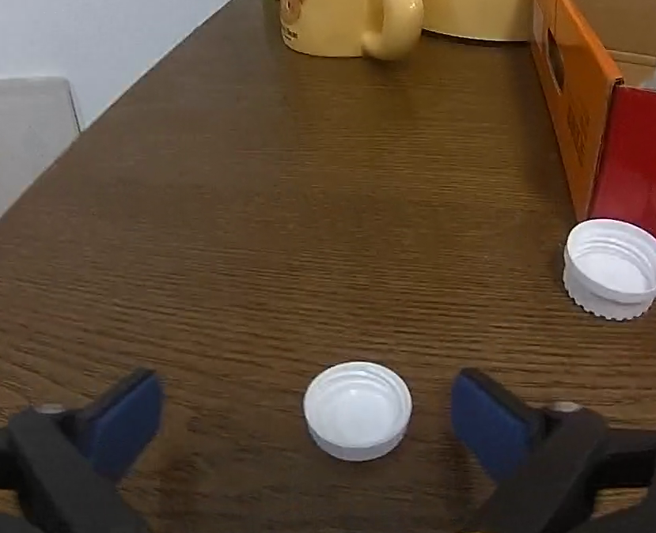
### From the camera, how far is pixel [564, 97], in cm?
25.9 centimetres.

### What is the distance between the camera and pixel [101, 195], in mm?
268 millimetres.

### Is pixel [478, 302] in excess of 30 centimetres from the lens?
No.

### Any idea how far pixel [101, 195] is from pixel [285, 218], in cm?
9.4 centimetres.

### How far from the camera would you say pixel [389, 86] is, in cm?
34.5 centimetres.

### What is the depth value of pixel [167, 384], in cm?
18.4 centimetres.

